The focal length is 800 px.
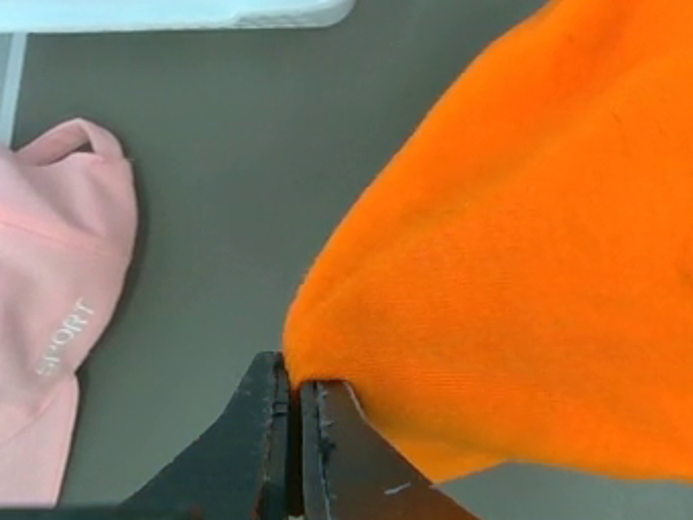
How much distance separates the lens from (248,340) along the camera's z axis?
40.3 centimetres

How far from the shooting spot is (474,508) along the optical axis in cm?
37.2

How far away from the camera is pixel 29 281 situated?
1.195ft

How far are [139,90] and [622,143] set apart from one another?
26.1 centimetres

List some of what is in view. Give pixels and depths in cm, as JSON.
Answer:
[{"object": "orange fabric", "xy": [608, 248], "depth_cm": 29.3}]

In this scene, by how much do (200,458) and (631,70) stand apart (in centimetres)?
26.9

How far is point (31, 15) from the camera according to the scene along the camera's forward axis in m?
0.334

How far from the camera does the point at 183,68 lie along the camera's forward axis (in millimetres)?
432

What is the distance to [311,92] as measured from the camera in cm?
41.6

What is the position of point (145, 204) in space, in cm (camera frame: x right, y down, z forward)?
(-10.9, -3.0, 42.4)

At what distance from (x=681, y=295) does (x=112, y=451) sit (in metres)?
0.281

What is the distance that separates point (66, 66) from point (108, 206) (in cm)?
11.0

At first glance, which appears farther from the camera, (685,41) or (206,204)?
(206,204)

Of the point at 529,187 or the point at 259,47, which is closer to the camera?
the point at 529,187

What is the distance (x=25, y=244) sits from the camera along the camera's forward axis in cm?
36.3

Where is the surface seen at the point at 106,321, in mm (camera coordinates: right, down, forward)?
(-121, 31, 394)

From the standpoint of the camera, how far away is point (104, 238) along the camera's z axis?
0.383 metres

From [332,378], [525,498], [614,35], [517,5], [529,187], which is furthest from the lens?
[517,5]
